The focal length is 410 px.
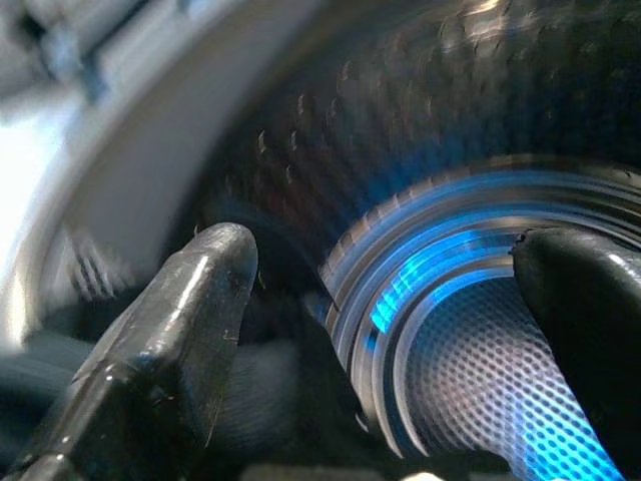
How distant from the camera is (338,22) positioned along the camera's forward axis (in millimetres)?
326

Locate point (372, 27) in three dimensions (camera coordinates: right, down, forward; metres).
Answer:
(0.042, -0.182, 0.349)

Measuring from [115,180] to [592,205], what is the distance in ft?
1.976

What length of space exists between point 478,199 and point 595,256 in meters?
0.595

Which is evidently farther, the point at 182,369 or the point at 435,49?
the point at 435,49

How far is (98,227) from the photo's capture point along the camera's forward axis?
0.766 feet

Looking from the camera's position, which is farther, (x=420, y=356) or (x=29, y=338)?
(x=420, y=356)

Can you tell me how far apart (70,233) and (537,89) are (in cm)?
46.6

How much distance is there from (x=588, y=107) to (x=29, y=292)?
0.537 meters

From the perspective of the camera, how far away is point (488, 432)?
0.548 metres

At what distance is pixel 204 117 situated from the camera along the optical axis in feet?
0.955

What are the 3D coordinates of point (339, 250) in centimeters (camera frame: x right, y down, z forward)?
(2.5, 2.1, 66.6)

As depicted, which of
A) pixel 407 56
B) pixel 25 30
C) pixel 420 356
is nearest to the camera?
pixel 25 30

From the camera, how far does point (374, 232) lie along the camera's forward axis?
663 millimetres

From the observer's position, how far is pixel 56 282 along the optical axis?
18.5 cm

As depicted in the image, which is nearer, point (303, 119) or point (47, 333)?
point (47, 333)

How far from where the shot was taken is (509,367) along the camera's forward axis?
0.569 metres

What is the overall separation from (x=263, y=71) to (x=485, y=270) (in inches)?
18.37

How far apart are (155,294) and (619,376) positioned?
0.254 feet

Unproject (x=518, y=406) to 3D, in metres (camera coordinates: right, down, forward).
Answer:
(0.264, 0.230, 0.548)

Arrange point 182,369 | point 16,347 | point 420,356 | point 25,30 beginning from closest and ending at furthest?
point 182,369 < point 16,347 < point 25,30 < point 420,356

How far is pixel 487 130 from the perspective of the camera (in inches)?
20.75

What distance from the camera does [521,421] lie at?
54.2 centimetres
